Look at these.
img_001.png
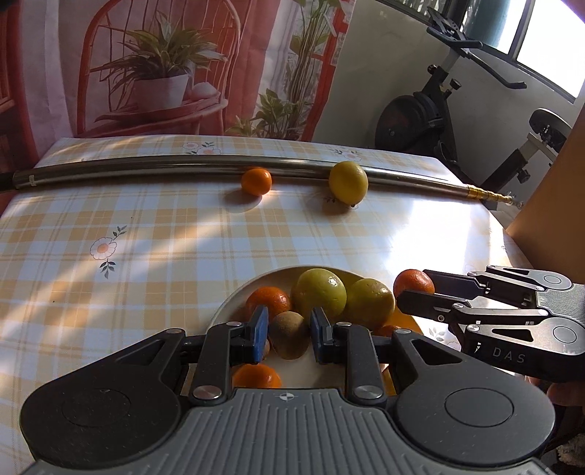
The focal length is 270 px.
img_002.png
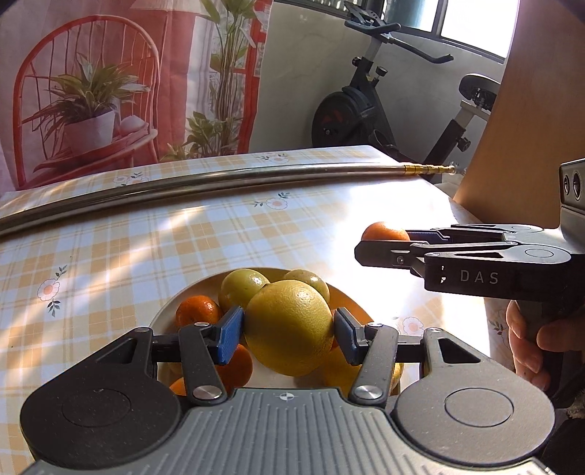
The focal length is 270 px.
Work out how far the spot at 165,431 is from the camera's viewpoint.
4.4 centimetres

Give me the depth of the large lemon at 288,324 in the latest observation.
13.0 centimetres

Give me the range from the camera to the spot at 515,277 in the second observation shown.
8.9 centimetres

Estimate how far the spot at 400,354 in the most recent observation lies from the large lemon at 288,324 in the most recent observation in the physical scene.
5.7 centimetres

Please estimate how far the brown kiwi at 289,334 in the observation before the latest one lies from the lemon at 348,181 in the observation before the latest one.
26.2 centimetres

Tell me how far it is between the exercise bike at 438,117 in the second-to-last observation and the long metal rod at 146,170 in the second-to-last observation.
120.7 centimetres

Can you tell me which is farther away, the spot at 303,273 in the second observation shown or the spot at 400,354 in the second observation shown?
The spot at 303,273 in the second observation shown

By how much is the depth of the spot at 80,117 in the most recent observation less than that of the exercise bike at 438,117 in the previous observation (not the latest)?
57.1 centimetres

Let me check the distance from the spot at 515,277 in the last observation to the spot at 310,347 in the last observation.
10.5 centimetres

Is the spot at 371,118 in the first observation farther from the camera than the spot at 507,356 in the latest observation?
Yes

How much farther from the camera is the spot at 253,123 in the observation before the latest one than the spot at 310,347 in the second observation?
69.8 centimetres

